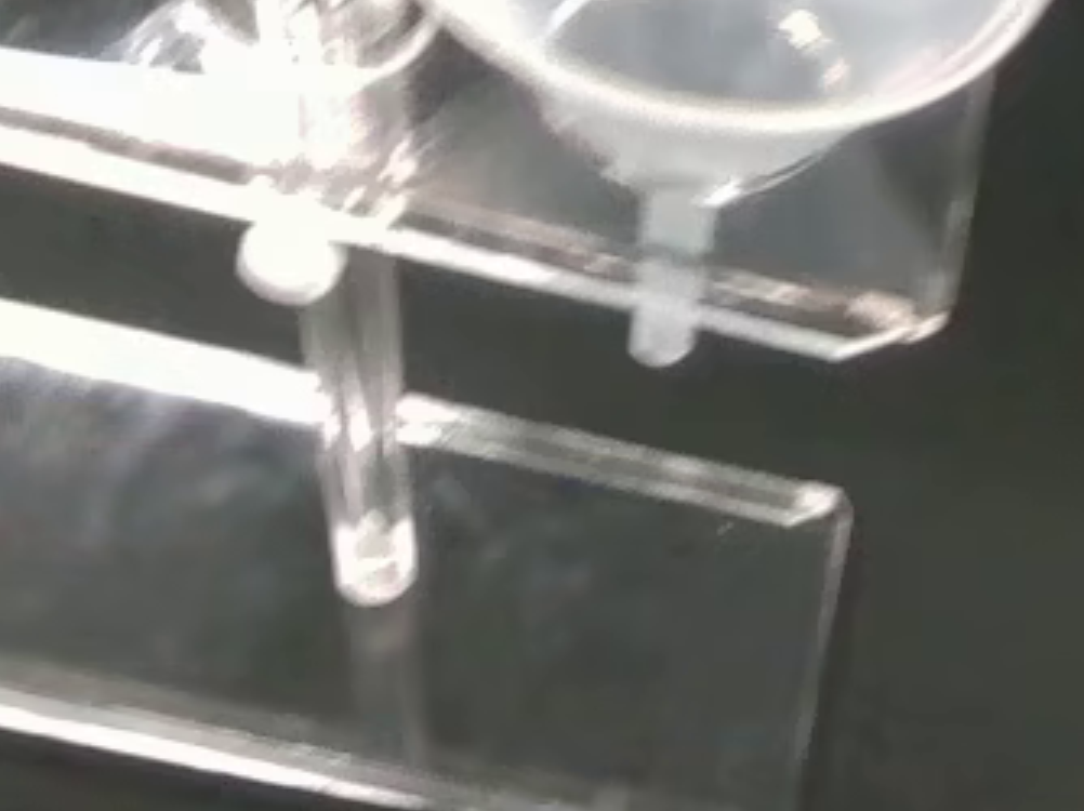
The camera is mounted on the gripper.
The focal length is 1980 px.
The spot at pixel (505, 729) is 0.000 m above the table.
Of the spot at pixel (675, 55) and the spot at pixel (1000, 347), the spot at pixel (1000, 347) is lower.
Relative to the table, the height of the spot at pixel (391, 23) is 0.179 m.
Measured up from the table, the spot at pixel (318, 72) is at 0.176 m.
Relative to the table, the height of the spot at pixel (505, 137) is 0.176 m.
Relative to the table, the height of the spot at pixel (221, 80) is 0.174 m.
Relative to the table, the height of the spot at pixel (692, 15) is 0.184 m.
